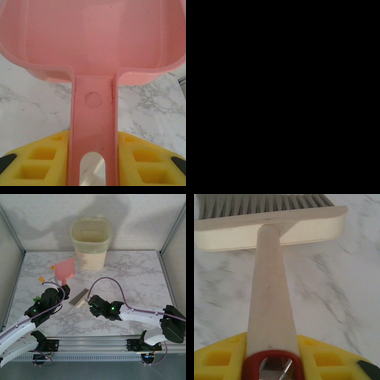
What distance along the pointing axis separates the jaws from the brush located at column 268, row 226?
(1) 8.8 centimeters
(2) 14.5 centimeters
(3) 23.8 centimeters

1

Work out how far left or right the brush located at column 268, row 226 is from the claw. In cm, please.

0.5 centimeters left

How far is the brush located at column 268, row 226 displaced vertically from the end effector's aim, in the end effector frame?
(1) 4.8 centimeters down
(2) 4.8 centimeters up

2

